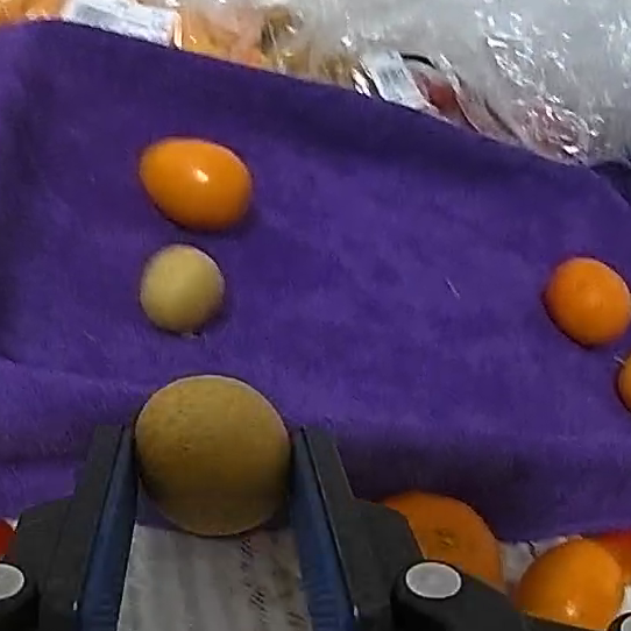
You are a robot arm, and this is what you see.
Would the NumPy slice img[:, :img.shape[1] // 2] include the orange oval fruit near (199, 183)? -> yes
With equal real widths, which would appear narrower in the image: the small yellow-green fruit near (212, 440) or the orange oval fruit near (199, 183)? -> the orange oval fruit
